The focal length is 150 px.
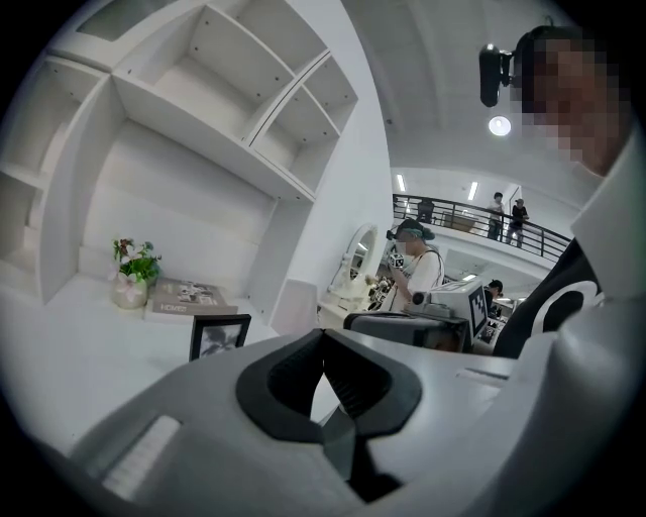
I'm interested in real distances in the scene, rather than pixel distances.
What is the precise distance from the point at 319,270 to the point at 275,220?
56.6 cm

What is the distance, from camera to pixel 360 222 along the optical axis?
1.461 meters

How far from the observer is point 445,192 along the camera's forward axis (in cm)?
364.2

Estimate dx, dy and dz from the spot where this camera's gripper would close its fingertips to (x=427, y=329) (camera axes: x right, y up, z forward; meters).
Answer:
(0.092, -0.017, 0.011)

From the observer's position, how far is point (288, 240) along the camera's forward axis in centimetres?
59.0

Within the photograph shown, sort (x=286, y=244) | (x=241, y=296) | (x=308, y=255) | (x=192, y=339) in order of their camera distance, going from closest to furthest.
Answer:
(x=192, y=339), (x=286, y=244), (x=241, y=296), (x=308, y=255)

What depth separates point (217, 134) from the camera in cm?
26.5

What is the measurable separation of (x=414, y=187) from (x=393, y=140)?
171.1 cm

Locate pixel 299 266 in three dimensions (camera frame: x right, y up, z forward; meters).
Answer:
(-0.151, -0.060, 0.961)

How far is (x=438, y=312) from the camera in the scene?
0.151 metres

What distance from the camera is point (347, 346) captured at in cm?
7.7

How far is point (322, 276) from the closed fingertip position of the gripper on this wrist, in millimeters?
1082

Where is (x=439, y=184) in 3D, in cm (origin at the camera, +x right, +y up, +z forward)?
(356.7, 222.3, 372.7)

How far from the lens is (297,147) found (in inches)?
26.83

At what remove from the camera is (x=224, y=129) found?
26.3cm

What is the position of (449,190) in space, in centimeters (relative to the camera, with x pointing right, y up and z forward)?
(378.8, 199.1, 356.1)

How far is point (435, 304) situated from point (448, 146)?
5.716 meters

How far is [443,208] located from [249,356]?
5253 mm

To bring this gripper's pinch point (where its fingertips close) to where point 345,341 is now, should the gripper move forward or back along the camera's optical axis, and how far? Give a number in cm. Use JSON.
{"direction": "back", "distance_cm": 2.7}

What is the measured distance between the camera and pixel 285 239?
60.1 centimetres

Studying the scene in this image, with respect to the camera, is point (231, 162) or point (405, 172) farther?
point (405, 172)

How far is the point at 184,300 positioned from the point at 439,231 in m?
4.936

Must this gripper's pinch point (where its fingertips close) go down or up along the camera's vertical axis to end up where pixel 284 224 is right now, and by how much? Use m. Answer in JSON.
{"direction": "up", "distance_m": 0.190}

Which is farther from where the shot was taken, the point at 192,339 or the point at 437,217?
the point at 437,217

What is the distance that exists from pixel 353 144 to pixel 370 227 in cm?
81.1

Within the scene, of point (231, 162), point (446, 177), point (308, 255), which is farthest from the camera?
point (446, 177)
